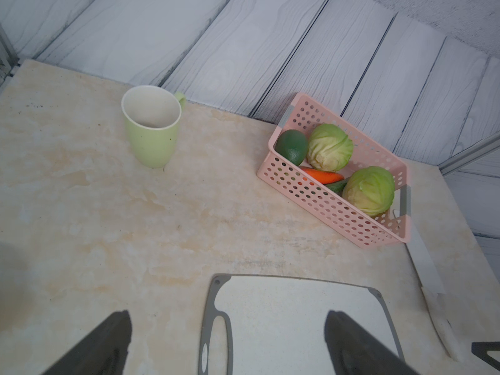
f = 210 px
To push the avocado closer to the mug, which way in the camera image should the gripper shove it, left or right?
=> Left.
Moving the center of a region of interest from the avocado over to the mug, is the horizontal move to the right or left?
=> Left.
